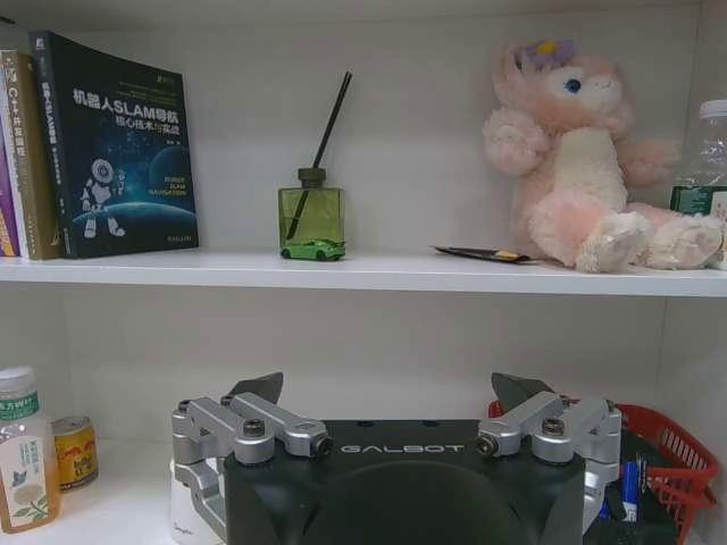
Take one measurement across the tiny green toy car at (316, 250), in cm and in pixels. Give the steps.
Actual size ≈ 7.3 cm
Endpoints: (282, 250), (344, 250)
Apparent size = 344 - 282 = 62 px
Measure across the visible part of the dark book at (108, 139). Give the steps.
Actual size ≈ 19.0 cm
Endpoints: (48, 146), (187, 132)
Apparent size = √((187 - 48)² + (146 - 132)²) = 140 px
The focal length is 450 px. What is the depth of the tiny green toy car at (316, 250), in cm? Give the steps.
Distance = focal length · actual size / apparent size = 450 · 7.3 / 62 = 53.0 cm
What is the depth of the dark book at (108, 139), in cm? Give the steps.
Distance = focal length · actual size / apparent size = 450 · 19.0 / 140 = 61.1 cm
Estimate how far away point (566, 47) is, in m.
0.526
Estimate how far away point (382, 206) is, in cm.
66.1
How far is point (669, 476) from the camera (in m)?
0.495
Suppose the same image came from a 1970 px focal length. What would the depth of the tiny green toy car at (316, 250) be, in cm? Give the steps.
Distance = focal length · actual size / apparent size = 1970 · 7.3 / 62 = 232.0 cm
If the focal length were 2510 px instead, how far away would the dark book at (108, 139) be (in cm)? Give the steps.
Distance = focal length · actual size / apparent size = 2510 · 19.0 / 140 = 340.6 cm
